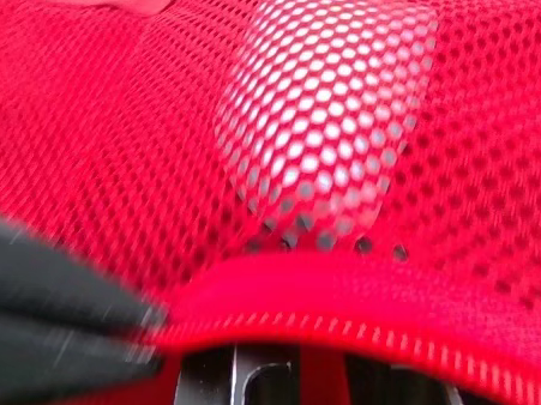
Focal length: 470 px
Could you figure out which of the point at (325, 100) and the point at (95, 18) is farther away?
The point at (95, 18).

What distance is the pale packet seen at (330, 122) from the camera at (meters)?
0.090 metres.

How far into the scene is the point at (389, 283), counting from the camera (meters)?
0.068 metres.

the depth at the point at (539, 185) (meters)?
0.094 metres.

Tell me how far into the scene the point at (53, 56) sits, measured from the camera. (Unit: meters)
0.147 metres.

